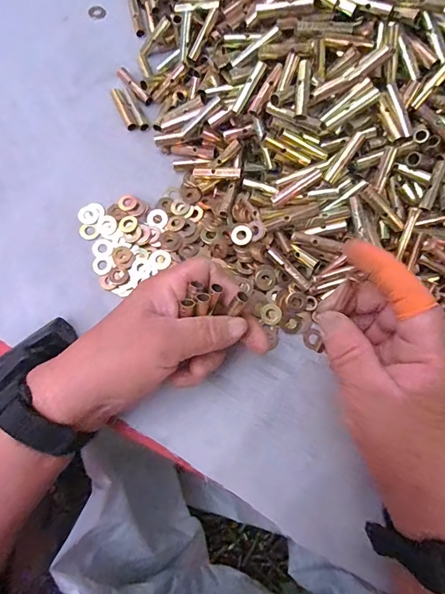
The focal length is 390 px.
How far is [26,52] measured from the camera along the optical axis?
1.171 feet

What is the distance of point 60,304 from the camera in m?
0.305

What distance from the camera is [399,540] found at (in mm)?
216

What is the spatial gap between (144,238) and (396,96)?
0.227 meters

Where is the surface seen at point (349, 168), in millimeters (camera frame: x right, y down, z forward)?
(101, -102, 305)

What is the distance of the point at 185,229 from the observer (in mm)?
324

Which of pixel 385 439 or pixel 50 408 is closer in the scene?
pixel 385 439

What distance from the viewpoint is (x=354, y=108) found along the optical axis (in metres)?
0.290

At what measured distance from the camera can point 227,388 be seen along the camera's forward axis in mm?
299

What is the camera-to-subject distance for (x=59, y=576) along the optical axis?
0.323 m

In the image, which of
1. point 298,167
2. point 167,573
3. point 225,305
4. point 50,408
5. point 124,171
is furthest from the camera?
point 167,573

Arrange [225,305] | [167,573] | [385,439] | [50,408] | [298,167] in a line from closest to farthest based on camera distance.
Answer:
[385,439], [50,408], [225,305], [298,167], [167,573]

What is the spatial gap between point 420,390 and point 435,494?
5.0cm

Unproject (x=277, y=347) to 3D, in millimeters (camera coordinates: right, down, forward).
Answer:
(43, 40, 311)

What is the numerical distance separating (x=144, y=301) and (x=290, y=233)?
131 mm

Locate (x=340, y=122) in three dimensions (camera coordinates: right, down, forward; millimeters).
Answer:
(91, -134, 296)

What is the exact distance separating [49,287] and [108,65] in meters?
0.233

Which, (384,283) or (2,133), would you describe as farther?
(2,133)

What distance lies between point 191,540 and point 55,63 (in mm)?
563

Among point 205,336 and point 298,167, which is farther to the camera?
point 298,167

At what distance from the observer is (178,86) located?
0.351 meters

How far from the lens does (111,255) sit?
0.325 m

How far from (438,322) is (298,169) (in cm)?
16.4
